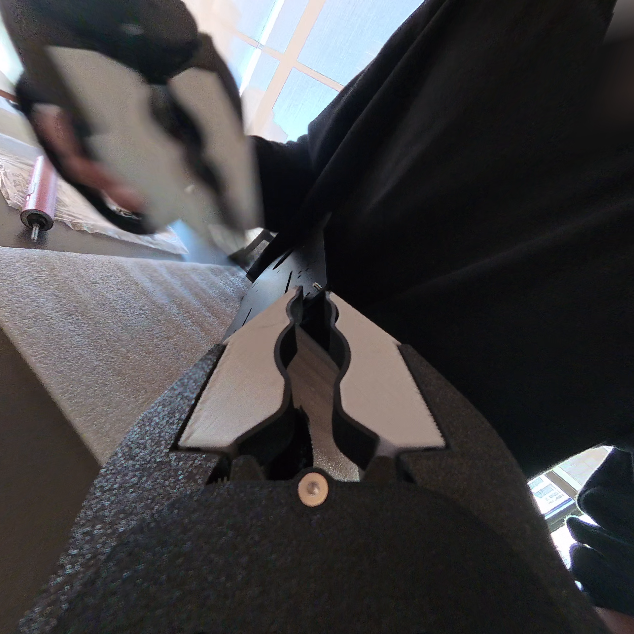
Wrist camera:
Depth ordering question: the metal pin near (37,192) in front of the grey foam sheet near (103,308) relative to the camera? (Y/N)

N

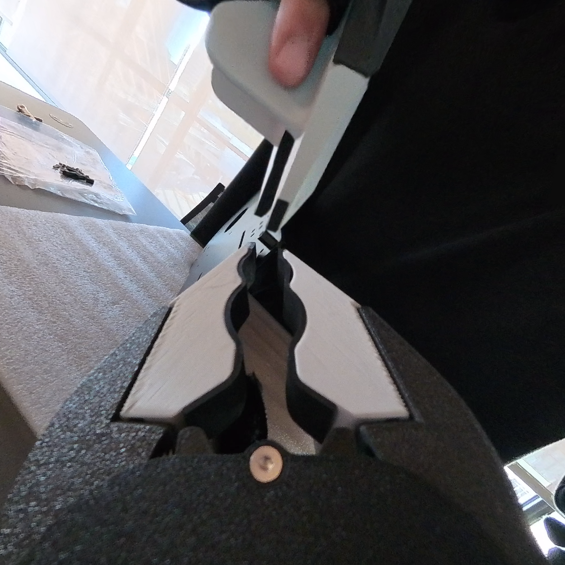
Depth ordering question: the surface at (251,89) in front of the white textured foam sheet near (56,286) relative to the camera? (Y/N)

Y

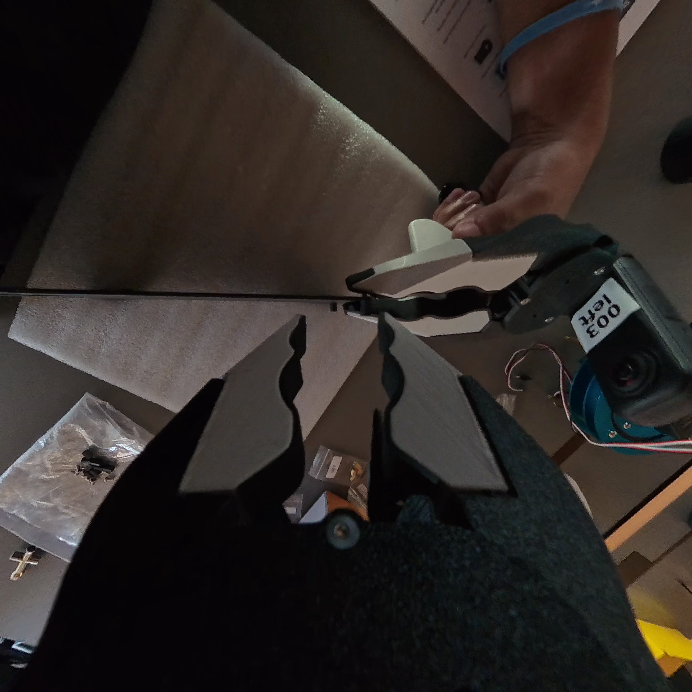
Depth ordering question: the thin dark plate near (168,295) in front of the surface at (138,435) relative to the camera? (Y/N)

Y

